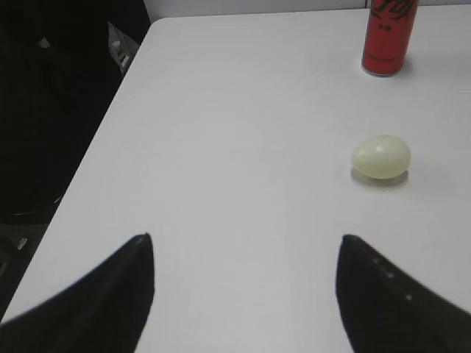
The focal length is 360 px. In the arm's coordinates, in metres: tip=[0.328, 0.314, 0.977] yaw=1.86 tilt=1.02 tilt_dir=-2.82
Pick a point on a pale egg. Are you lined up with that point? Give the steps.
Pale egg: at (380, 157)
Where the gripper would land if lowered vertically: below the image
Gap right in the image ≈ 0.125 m
Gap up in the image ≈ 0.175 m
Image right, in the arm's axes = (cos(yaw), sin(yaw)) = (cos(1.86), sin(1.86)) = (-0.285, 0.958)
Image up, in the arm's axes = (-sin(yaw), cos(yaw)) = (-0.958, -0.285)
Move = gap right × image right + gap up × image up = 0.125 × (-0.285, 0.958) + 0.175 × (-0.958, -0.285) = (-0.203, 0.070) m
New position = tip + move = (0.328, 0.314) + (-0.203, 0.070) = (0.125, 0.384) m
Length of the move = √((-0.203)² + 0.070²) = 0.215 m
Lined up (within 0.02 m)? 0.215 ≥ 0.02, so no
